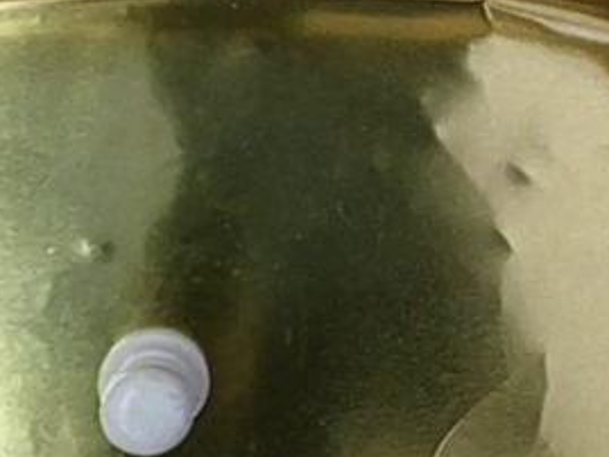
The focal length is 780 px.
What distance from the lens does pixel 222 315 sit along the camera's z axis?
118mm

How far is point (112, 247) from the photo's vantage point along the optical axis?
0.379ft

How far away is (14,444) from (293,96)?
0.231ft

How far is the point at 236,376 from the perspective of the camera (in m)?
0.118

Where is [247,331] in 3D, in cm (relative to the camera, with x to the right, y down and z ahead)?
(-0.9, 1.6, 11.9)

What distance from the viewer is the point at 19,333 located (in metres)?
0.113

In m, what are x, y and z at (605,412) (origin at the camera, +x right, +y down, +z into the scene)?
(0.054, 0.030, 0.129)

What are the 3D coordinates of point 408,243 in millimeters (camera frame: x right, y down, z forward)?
(16, 2, 123)

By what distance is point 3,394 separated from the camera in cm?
11.2

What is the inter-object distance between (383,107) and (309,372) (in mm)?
43

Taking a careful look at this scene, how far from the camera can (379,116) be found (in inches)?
4.81

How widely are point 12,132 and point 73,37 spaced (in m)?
0.018

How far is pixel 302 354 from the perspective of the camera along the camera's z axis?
12.0cm

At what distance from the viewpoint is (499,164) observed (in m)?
0.125

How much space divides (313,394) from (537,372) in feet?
0.127

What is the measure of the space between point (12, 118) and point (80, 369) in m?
0.041

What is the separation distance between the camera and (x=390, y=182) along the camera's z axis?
12.2 cm
